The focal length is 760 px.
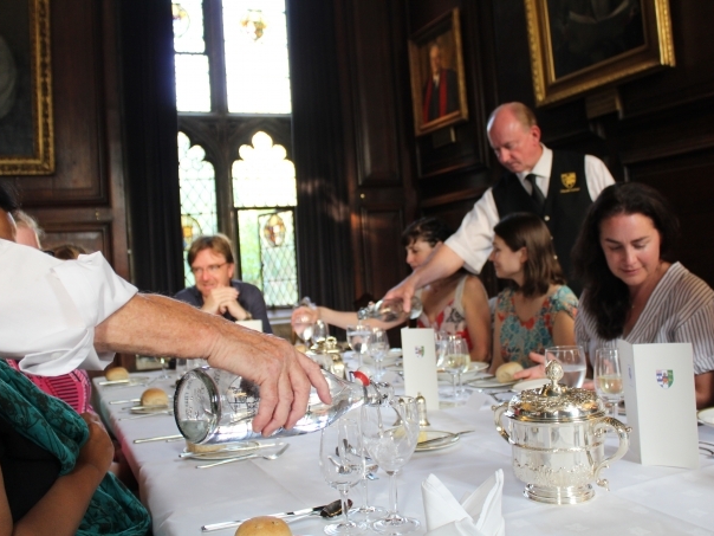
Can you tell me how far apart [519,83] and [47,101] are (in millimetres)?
3528

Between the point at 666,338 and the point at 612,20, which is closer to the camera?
the point at 666,338

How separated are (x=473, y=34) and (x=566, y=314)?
340cm

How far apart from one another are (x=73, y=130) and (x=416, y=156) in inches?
113

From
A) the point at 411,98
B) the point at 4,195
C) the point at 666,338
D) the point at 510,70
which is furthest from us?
the point at 411,98

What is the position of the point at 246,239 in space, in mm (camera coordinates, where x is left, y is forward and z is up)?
(1101, 7540, 283)

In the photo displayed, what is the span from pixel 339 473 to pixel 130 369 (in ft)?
16.8

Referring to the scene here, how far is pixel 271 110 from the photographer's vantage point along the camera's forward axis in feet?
25.5

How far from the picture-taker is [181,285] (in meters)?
6.36

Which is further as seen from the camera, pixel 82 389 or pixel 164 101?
pixel 164 101

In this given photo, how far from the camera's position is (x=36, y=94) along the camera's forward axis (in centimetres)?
575

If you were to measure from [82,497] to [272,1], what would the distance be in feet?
23.2

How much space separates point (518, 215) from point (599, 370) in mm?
1691

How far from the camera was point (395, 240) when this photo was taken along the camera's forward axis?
6.87m

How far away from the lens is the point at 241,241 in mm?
7521

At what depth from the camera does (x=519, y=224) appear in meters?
3.31

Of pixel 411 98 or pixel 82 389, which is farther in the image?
pixel 411 98

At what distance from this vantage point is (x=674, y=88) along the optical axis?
408 centimetres

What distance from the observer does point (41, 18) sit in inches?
225

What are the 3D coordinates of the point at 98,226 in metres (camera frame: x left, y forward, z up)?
(2.02, 5.94, 0.32)

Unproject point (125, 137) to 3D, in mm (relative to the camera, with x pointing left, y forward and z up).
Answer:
(1872, 6138, 1053)

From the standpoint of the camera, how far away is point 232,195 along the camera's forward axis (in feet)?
24.7

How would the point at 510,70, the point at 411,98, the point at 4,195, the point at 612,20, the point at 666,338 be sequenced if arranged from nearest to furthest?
the point at 4,195, the point at 666,338, the point at 612,20, the point at 510,70, the point at 411,98
